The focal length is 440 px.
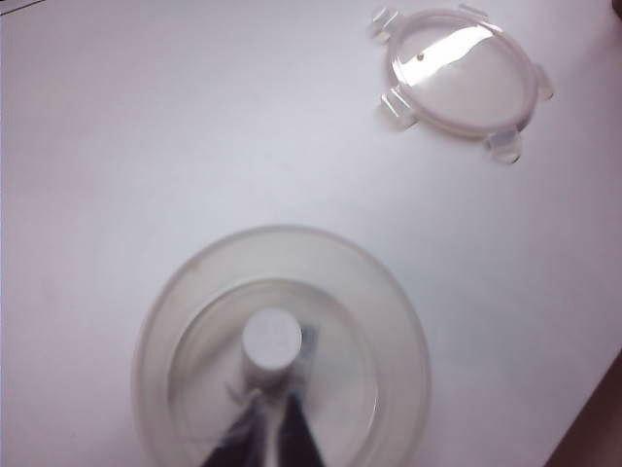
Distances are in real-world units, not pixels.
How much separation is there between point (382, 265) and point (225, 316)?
4.92 inches

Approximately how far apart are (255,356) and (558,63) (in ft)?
1.52

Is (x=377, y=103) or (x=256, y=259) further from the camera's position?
(x=377, y=103)

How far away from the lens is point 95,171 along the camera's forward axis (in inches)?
13.13

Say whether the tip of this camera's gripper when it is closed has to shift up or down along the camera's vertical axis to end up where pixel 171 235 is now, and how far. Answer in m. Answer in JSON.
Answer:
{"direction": "up", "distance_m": 0.037}

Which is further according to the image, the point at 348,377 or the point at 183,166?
the point at 183,166

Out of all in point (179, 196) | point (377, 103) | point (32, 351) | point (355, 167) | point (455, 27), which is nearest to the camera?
point (32, 351)

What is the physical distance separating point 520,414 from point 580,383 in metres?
0.06

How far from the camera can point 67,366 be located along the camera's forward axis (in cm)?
27.5

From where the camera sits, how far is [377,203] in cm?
36.8

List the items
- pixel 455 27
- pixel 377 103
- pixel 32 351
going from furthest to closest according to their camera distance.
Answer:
pixel 455 27 → pixel 377 103 → pixel 32 351

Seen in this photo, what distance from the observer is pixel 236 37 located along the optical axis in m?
0.42

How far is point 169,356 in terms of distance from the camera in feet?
0.94

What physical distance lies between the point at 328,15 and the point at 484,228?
26.6cm

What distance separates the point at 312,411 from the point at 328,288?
0.09 m

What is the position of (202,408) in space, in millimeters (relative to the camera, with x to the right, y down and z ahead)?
(-73, 109, 278)

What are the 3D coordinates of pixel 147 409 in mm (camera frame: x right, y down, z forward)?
(-106, 107, 273)

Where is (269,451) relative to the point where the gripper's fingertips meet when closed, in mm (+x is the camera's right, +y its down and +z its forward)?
(-21, 97, 180)

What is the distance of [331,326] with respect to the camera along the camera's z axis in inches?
12.45

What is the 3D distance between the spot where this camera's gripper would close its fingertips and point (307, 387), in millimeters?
210

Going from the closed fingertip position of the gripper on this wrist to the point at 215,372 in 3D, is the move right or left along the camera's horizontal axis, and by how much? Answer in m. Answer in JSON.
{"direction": "left", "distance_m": 0.059}

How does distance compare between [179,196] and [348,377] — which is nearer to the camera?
[348,377]

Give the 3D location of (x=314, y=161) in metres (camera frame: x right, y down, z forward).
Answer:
(-0.004, -0.063, 0.374)

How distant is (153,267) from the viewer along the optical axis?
31.1cm

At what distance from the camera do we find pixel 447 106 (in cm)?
42.9

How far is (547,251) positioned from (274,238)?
0.23 m

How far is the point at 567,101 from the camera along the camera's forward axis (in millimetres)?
463
